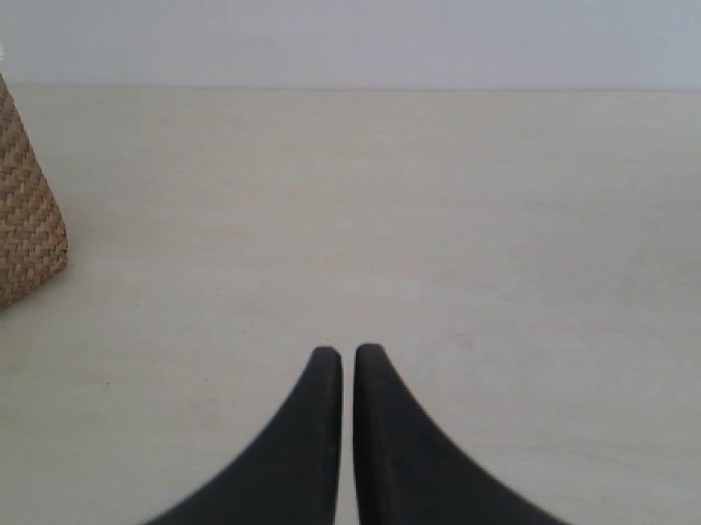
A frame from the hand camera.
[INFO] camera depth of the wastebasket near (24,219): 377 millimeters.
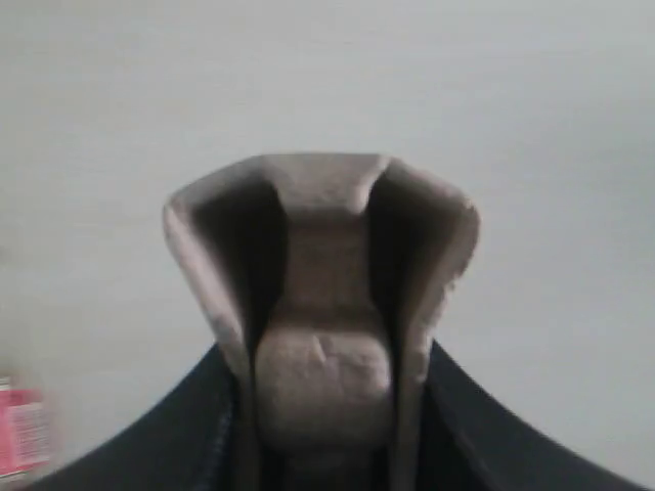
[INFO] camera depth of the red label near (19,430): 320 millimeters.
